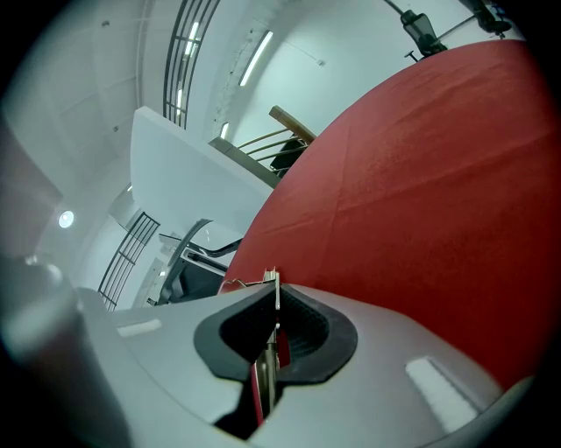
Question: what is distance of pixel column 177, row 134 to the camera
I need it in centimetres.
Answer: 69 cm

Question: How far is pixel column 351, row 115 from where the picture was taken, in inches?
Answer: 11 in

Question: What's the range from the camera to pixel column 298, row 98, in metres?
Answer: 2.30 m

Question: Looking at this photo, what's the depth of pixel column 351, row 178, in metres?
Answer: 0.15 m

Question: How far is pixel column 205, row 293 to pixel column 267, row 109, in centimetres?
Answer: 369 cm

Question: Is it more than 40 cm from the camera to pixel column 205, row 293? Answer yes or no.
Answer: Yes

